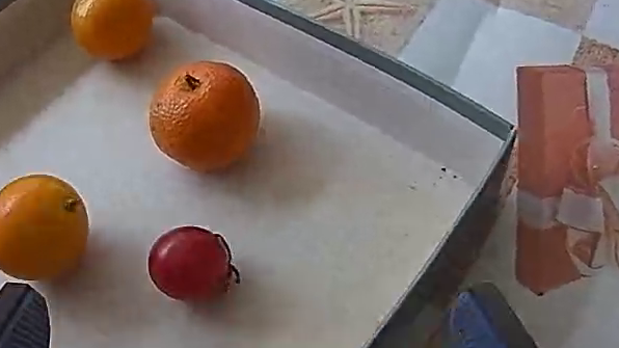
From what you can see, is the red tomato-like fruit @ <192, 266> too wide to fit between fingers opened to 1 centimeter? Answer yes or no. Yes.
camera fixed. does the red tomato-like fruit @ <192, 266> move left or right to get centred horizontally? Right.
